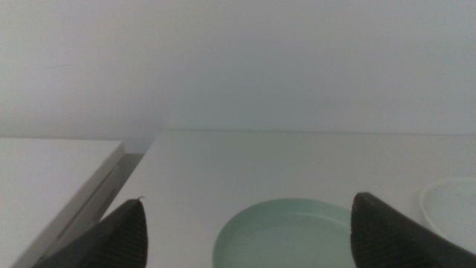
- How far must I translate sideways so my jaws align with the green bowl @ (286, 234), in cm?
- Right 5.2 cm
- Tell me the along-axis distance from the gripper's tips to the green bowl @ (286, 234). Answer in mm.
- Around 218 mm
